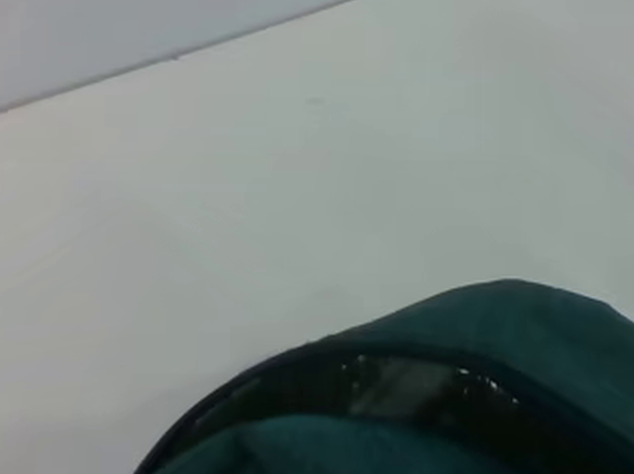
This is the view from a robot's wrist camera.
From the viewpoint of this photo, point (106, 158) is 48.2 centimetres away.
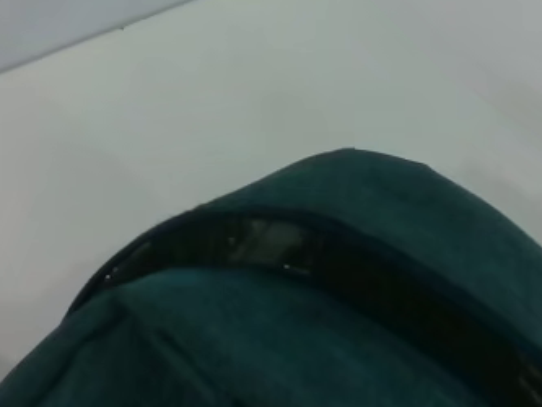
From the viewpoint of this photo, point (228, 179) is 49.0 centimetres away.
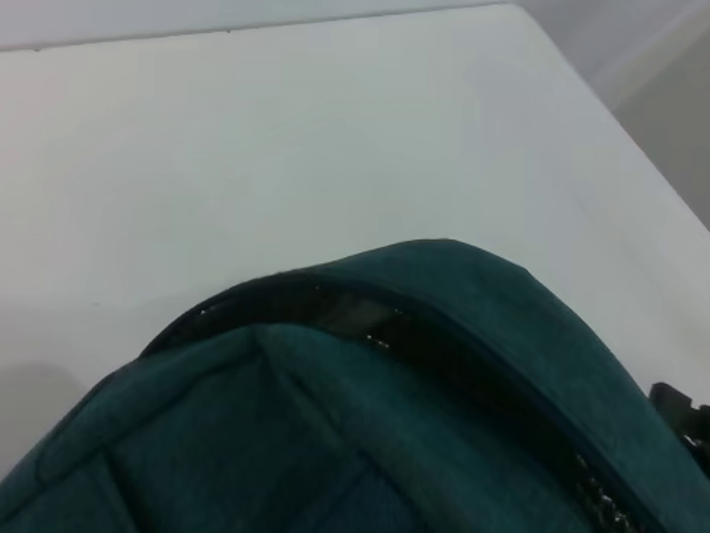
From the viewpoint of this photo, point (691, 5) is 127.0 centimetres away.
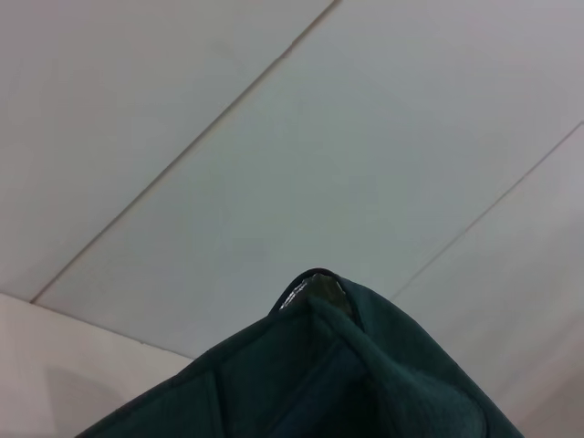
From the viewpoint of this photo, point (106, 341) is 43.5 centimetres away.
